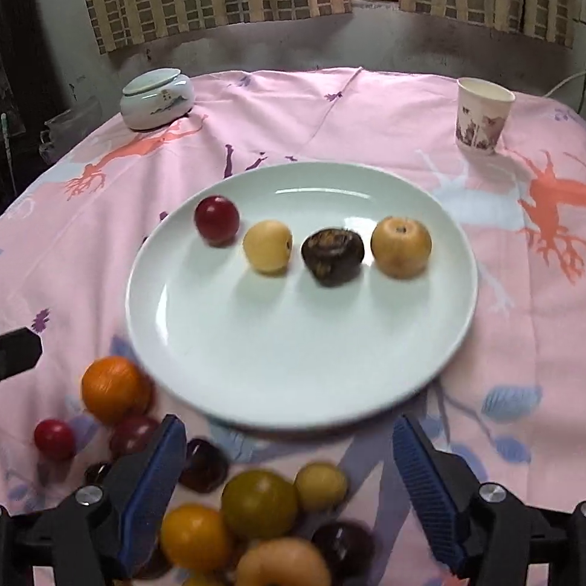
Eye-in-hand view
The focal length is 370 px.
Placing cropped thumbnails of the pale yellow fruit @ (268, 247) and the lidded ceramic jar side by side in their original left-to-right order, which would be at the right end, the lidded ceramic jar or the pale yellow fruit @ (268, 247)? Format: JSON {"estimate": "the pale yellow fruit"}
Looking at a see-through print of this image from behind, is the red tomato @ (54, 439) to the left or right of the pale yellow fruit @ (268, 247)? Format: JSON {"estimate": "right"}
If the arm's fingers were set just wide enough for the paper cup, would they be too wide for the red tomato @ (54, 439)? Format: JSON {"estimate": "yes"}
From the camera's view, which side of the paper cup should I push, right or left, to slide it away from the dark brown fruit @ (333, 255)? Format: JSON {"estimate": "left"}
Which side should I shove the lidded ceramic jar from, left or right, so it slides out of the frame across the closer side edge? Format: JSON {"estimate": "right"}
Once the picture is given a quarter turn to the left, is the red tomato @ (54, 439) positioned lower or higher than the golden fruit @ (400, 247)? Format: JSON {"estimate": "lower"}
